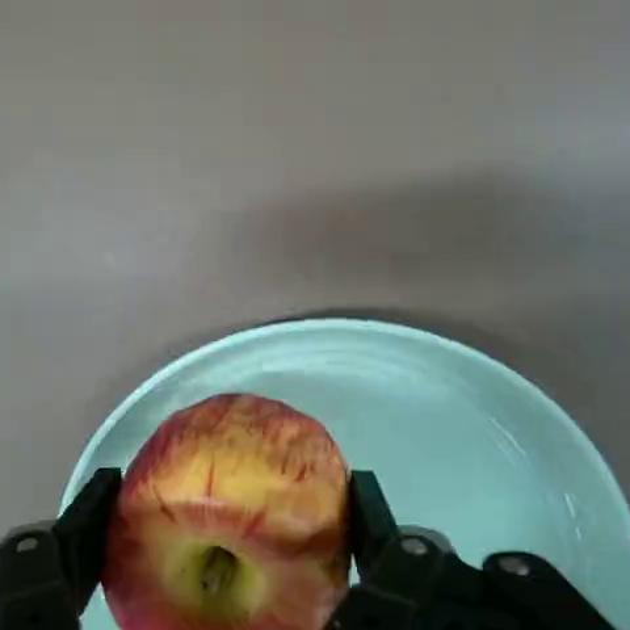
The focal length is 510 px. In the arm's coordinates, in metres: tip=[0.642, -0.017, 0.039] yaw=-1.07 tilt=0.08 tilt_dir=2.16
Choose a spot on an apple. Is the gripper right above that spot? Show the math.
Apple: pixel (227, 513)
Going straight down, the gripper lands at: (237, 487)
Error right in the picture ≈ 0.004 m
Error up in the picture ≈ 0.013 m, ignoring height (the point only appears below the landing spot because of the viewpoint)
Picture right, in the arm's axes = (cos(yaw), sin(yaw)) = (cos(-1.07), sin(-1.07)) = (0.480, -0.877)
Picture up, in the arm's axes = (-sin(yaw), cos(yaw)) = (0.877, 0.480)
Move = error right × picture right + error up × picture up = 0.004 × (0.480, -0.877) + 0.013 × (0.877, 0.480) = (0.013, 0.003) m
Goal = tip + move = (0.642, -0.017) + (0.013, 0.003) = (0.655, -0.014) m
Distance to move = √(0.013² + 0.003²) = 0.013 m
Lined up (within 0.02 m)? 0.013 < 0.02, so yes
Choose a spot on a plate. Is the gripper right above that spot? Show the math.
Plate: pixel (471, 445)
Going straight down, the gripper lands at: (237, 487)
Error right in the picture ≈ 0.077 m
Error up in the picture ≈ 0.005 m
Picture right, in the arm's axes = (cos(yaw), sin(yaw)) = (cos(-1.07), sin(-1.07)) = (0.480, -0.877)
Picture up, in the arm's axes = (-sin(yaw), cos(yaw)) = (0.877, 0.480)
Move = error right × picture right + error up × picture up = 0.077 × (0.480, -0.877) + 0.005 × (0.877, 0.480) = (0.041, -0.065) m
Goal = tip + move = (0.642, -0.017) + (0.041, -0.065) = (0.683, -0.082) m
Distance to move = √(0.041² + (-0.065)²) = 0.077 m
Lined up (within 0.02 m)? 0.077 ≥ 0.02, so no
